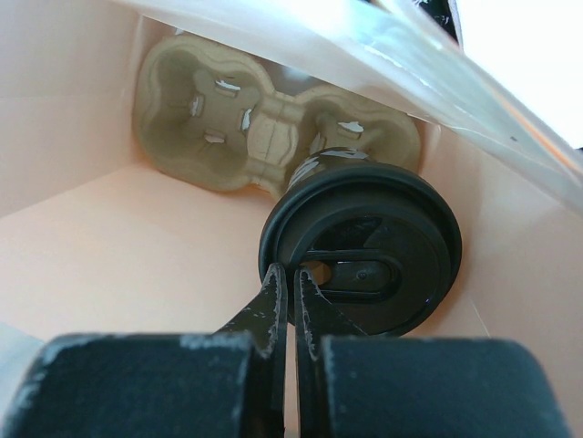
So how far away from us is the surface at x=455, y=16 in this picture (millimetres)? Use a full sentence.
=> In camera coordinates, the surface at x=455, y=16 has a depth of 241 millimetres.
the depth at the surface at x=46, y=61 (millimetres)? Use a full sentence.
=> The surface at x=46, y=61 has a depth from the camera of 194 millimetres.
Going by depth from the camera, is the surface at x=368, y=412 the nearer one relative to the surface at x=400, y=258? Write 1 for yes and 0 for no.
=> 1
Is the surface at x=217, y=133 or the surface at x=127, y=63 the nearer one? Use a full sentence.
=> Of the two, the surface at x=217, y=133 and the surface at x=127, y=63, the one nearest the camera is the surface at x=127, y=63.
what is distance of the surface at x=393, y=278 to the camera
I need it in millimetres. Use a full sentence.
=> From where the picture was taken, the surface at x=393, y=278 is about 149 millimetres away.
